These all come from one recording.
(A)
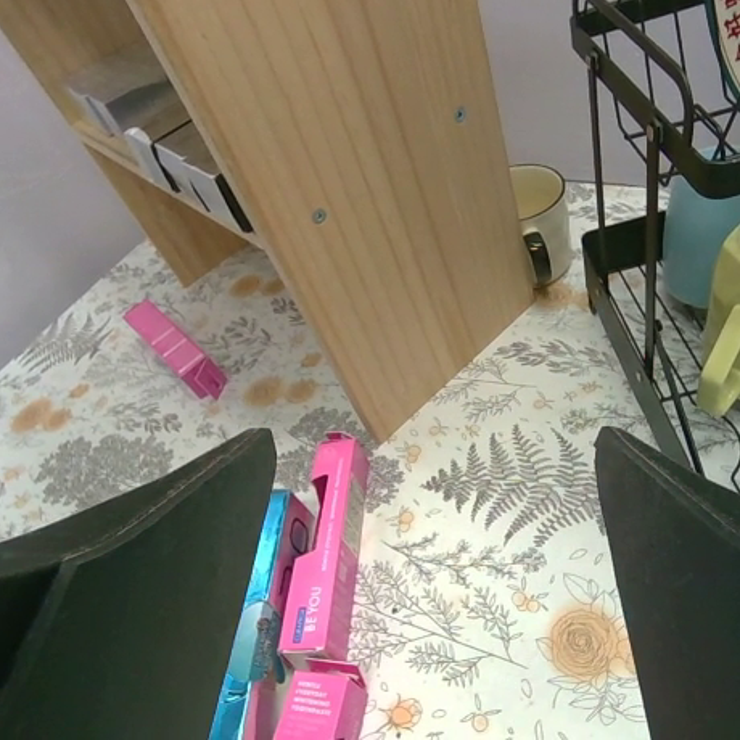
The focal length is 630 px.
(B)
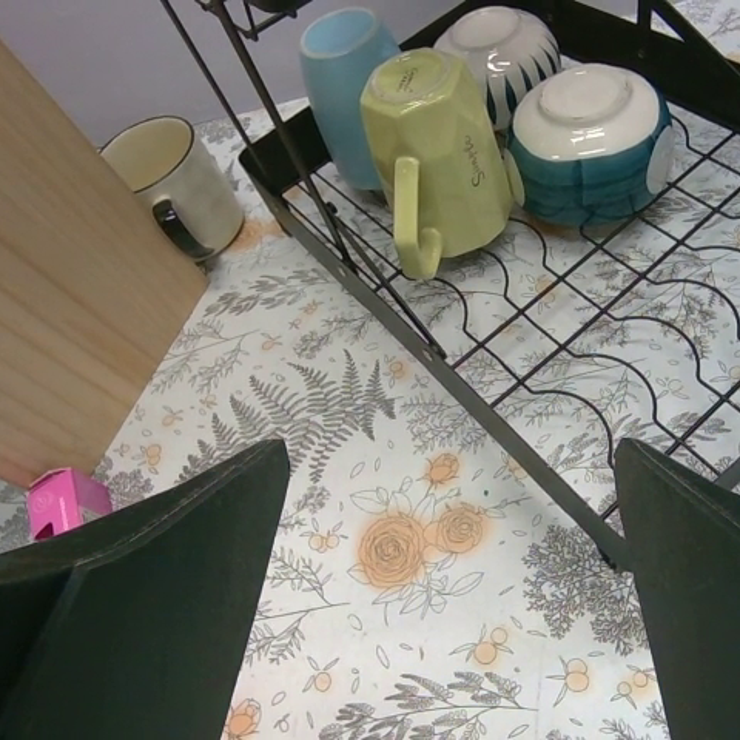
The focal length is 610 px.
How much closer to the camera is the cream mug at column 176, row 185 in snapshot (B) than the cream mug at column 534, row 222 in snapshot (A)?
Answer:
3.7 in
